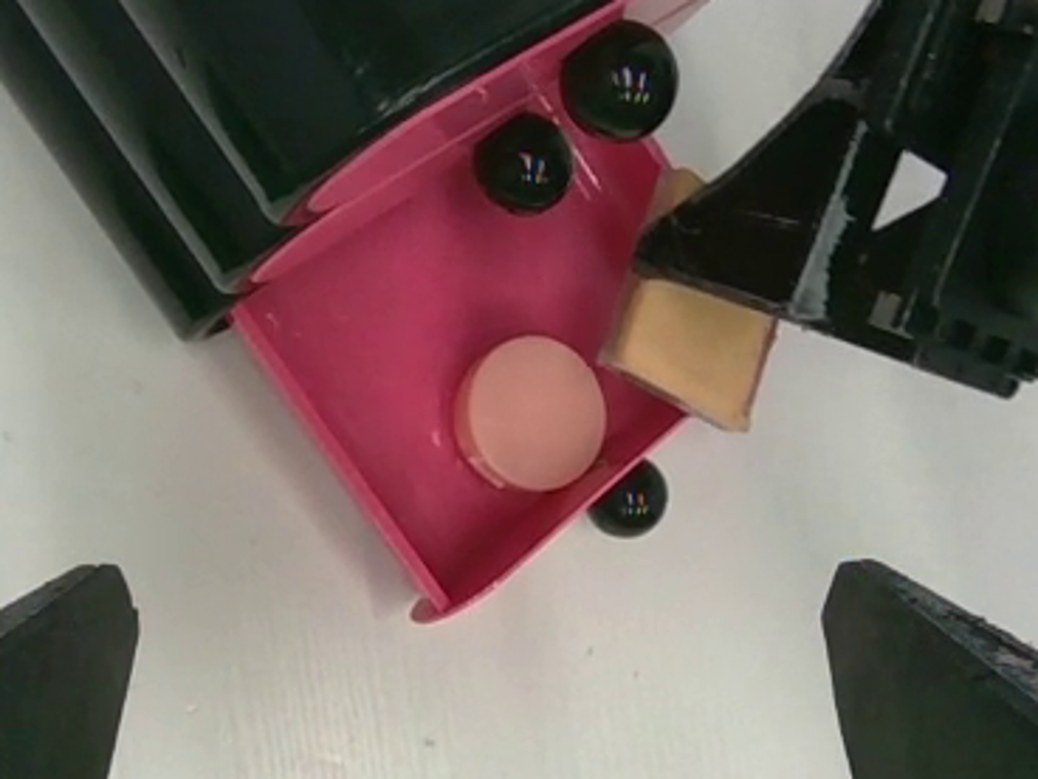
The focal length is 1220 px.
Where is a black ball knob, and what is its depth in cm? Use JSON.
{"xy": [619, 69], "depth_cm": 30.3}
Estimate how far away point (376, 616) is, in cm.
41.7
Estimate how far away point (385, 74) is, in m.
0.253
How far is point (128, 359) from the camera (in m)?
0.398
